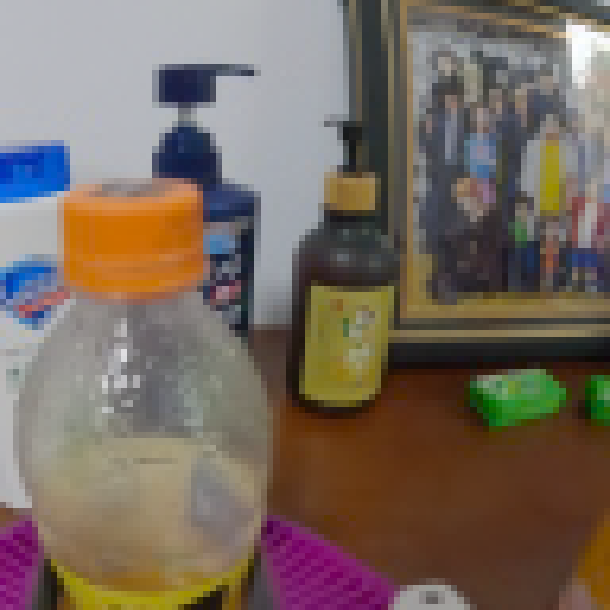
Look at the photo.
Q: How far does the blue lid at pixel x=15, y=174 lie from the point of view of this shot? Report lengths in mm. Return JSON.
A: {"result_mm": 217}
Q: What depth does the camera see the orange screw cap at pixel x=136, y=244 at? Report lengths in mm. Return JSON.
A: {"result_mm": 91}
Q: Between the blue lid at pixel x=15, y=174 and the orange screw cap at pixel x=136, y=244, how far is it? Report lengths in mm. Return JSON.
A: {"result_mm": 167}
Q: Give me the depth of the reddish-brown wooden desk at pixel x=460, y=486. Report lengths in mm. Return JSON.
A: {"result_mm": 349}
